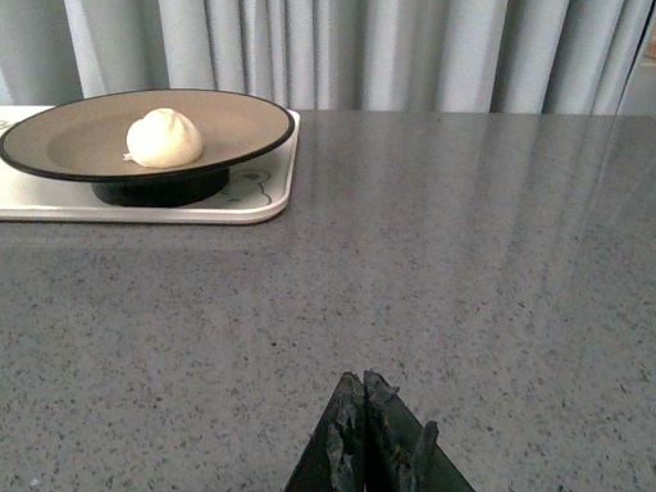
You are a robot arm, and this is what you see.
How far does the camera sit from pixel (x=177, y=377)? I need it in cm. Roughly 23.6 cm
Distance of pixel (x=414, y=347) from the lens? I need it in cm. Roughly 26.1 cm
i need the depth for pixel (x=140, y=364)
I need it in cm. Roughly 24.2 cm
